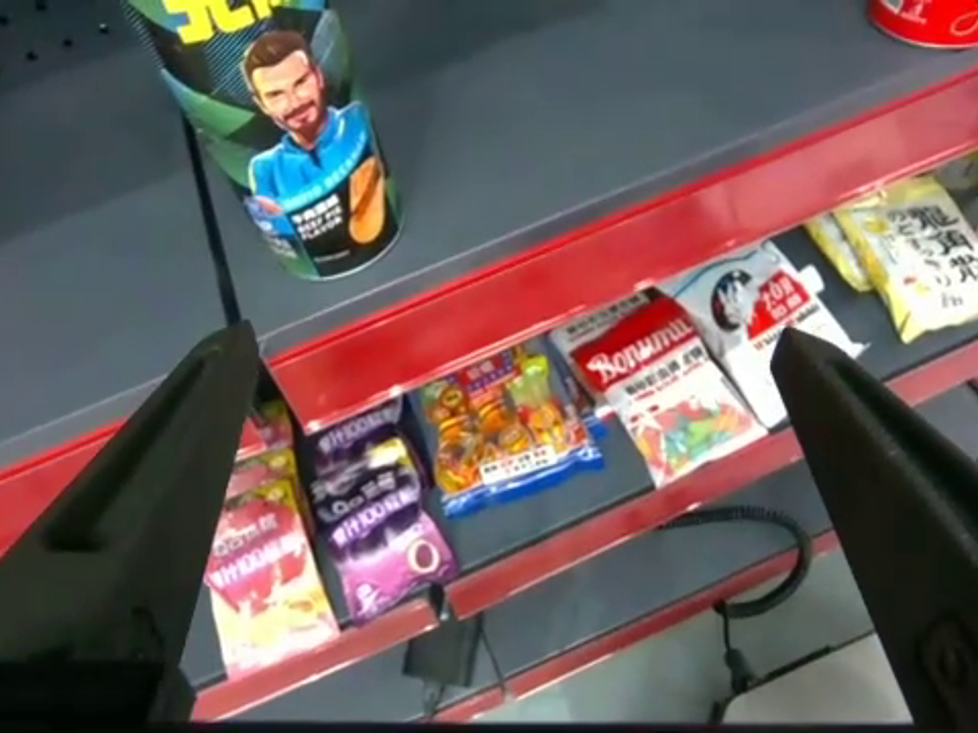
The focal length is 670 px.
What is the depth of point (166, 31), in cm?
20.3
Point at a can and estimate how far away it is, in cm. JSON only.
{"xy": [251, 53], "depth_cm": 21.2}
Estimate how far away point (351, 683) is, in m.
0.943
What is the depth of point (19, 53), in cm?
43.3
